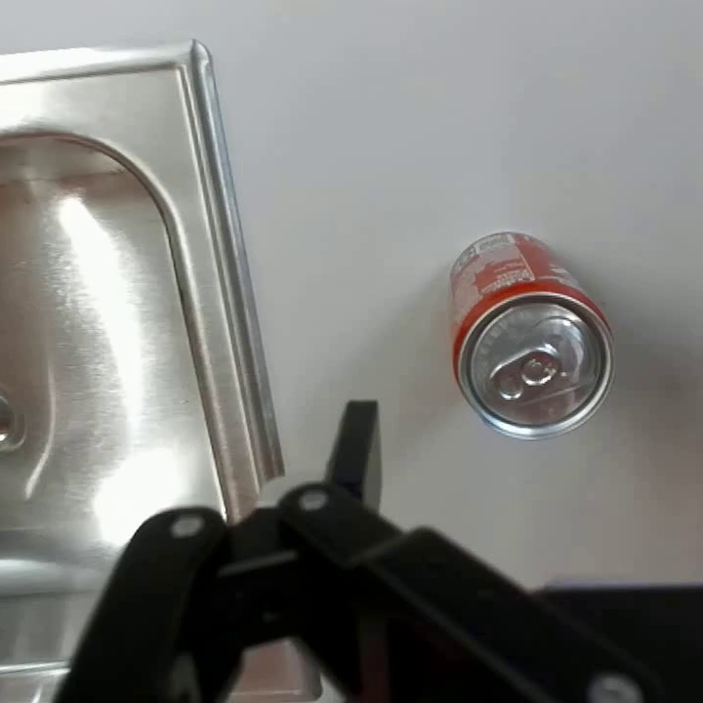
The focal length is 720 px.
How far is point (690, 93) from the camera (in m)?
0.313
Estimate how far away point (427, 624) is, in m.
0.084
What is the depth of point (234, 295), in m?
0.344
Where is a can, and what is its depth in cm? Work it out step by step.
Position in the image: (532, 338)
Endpoints: (453, 338), (610, 332)
Size in the image = sqrt((610 - 453)^2 + (338 - 332)^2) = 157 px
Actual size ≈ 5.3 cm
Distance = focal length * actual size / size in the image = 720 * 5.3 / 157 = 24.3 cm
